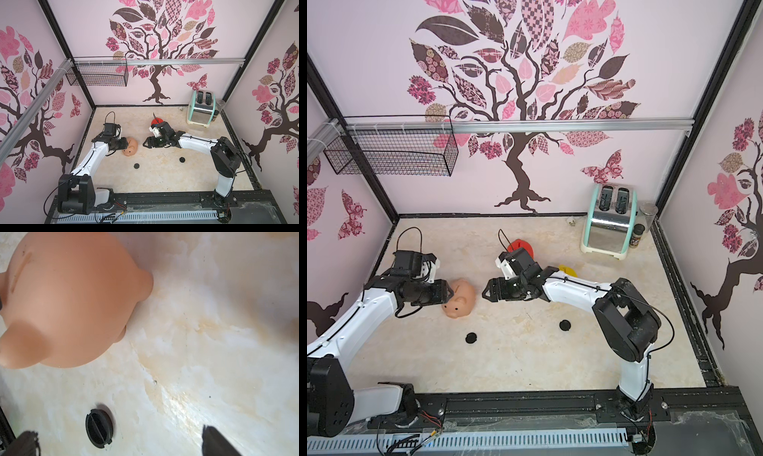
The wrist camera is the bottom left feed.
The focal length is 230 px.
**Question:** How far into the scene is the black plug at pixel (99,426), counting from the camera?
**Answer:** approx. 24.2 centimetres

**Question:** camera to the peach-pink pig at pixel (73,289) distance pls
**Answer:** approx. 13.5 centimetres

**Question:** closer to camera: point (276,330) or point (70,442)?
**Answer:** point (276,330)

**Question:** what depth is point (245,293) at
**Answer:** approx. 16.3 centimetres

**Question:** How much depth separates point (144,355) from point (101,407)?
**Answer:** approx. 3.3 centimetres

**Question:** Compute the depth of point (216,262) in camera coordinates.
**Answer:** approx. 17.1 centimetres

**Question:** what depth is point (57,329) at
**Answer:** approx. 14.3 centimetres

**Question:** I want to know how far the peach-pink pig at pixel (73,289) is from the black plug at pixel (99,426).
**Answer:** approx. 15.3 centimetres

